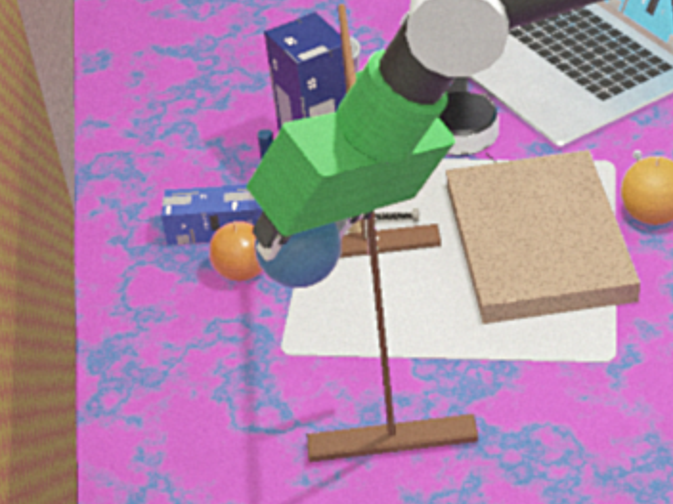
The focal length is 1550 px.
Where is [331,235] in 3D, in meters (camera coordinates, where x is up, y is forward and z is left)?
(0.012, 1.175, 0.003)

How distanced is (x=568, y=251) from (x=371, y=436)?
308 mm

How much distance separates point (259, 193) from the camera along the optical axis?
1104 millimetres

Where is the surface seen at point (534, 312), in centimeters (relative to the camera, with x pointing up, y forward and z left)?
(-6.1, 155.8, -20.0)

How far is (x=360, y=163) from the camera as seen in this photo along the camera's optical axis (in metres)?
1.085

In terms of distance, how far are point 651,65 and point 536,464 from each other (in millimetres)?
639

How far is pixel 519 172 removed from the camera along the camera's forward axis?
1.698m

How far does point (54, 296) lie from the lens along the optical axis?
223.2 centimetres

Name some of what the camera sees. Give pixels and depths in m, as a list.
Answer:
- can (469,123): 1.766 m
- box (540,237): 1.614 m

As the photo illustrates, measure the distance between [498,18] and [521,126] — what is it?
2.696ft

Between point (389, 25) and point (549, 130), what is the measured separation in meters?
0.317

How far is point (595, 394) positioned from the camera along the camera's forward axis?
1479 millimetres

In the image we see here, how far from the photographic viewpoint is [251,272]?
1.622 meters

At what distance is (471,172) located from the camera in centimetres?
170.6

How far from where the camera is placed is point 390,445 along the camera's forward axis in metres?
1.437
